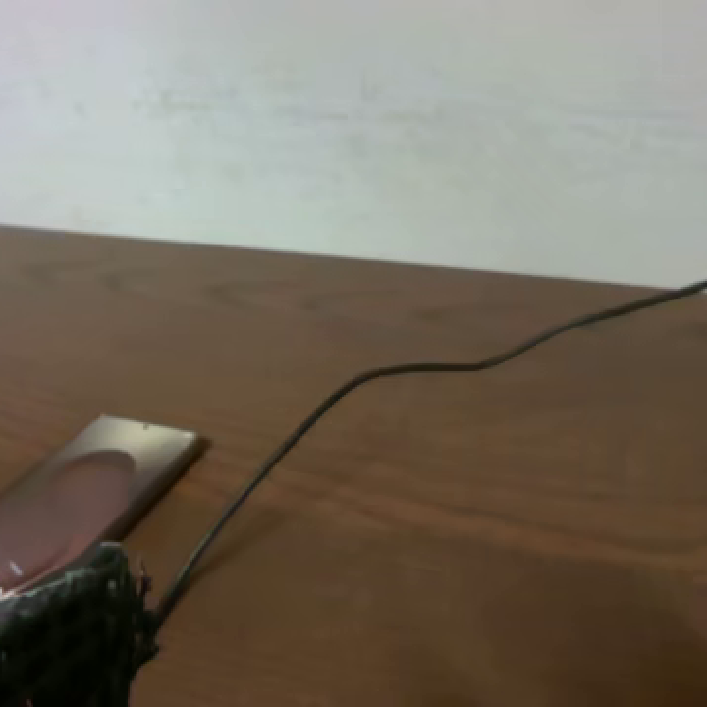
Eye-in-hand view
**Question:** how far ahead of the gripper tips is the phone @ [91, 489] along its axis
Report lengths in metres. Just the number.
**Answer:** 0.213

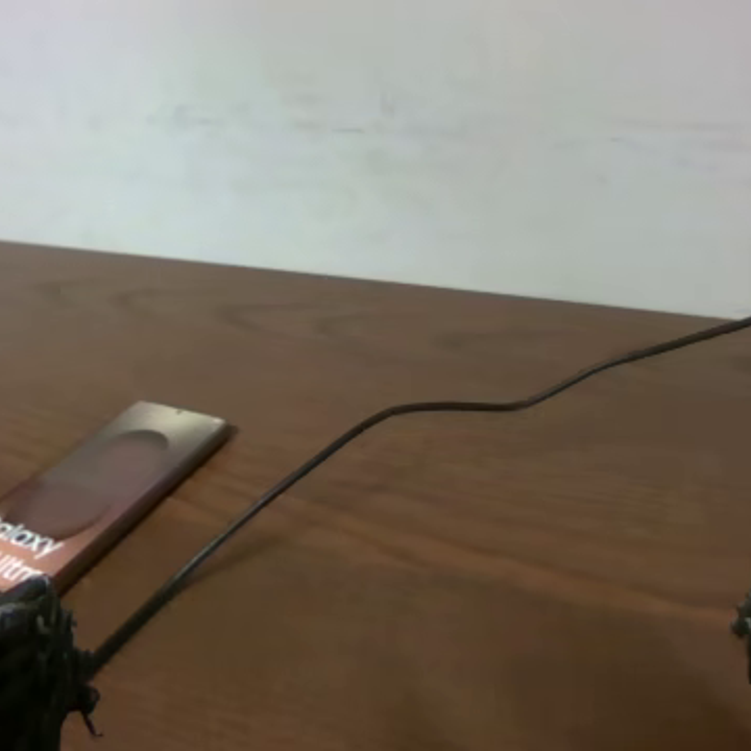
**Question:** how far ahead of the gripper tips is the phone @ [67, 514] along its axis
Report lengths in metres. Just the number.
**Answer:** 0.218

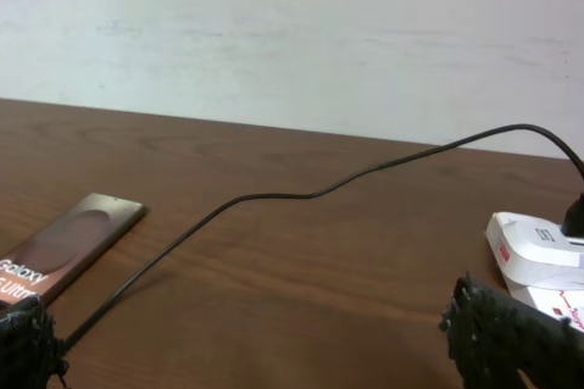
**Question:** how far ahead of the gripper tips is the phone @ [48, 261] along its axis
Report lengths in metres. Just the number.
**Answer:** 0.214

